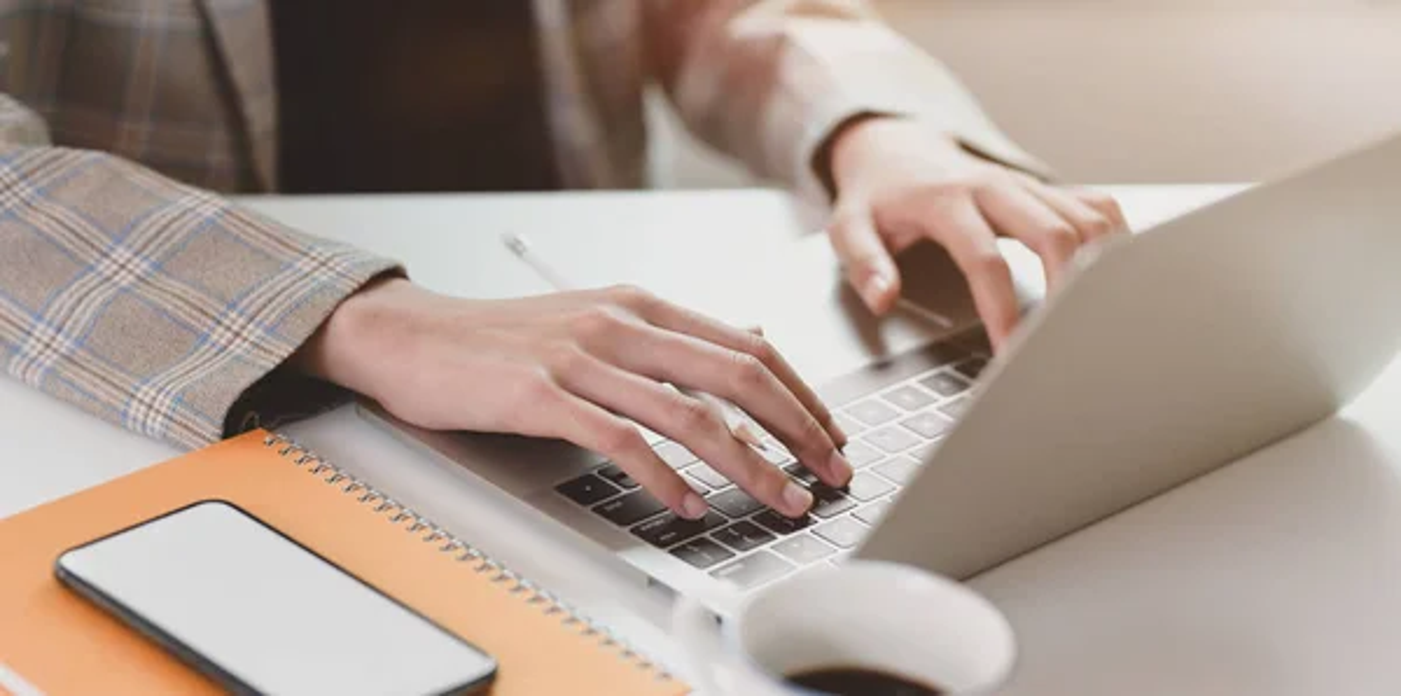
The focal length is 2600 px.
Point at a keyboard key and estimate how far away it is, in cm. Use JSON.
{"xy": [675, 529], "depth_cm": 82.4}
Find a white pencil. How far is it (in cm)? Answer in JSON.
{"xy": [711, 400], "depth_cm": 89.2}
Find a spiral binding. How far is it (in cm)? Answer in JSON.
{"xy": [461, 552], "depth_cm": 81.6}
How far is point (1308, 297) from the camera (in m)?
0.822
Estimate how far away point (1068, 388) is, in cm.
75.1
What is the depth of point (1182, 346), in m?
0.788
